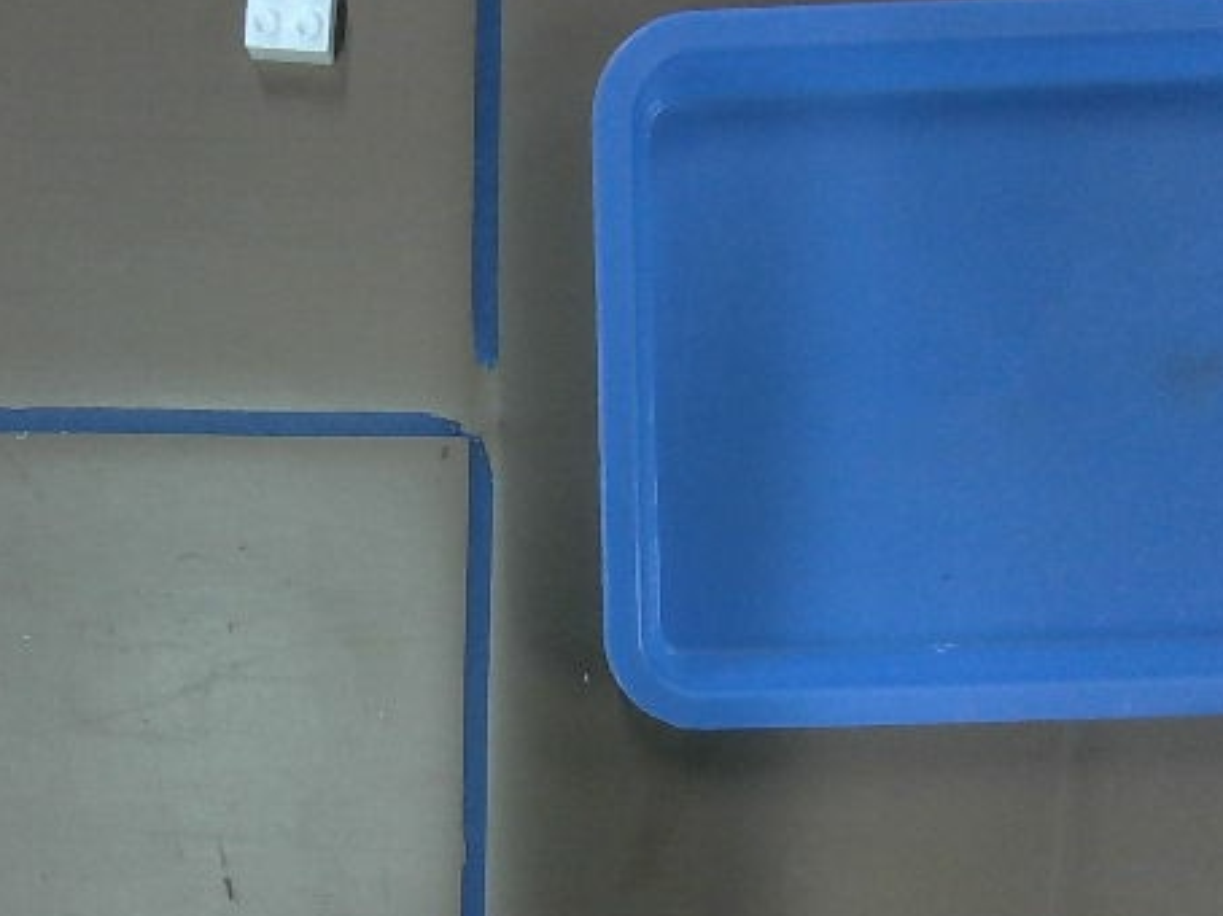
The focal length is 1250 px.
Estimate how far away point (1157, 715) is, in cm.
47.0
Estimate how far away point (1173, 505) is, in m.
0.490
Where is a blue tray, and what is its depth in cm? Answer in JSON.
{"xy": [944, 254], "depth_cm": 48.3}
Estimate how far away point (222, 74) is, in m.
0.487
